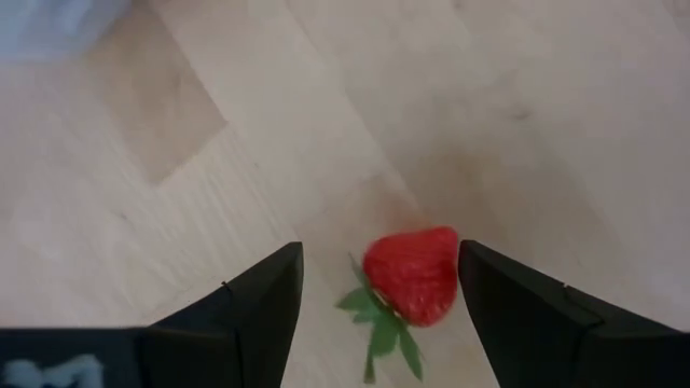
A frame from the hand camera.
* **the red strawberry lateral offset from jaws (mm; count right as positive):** +9
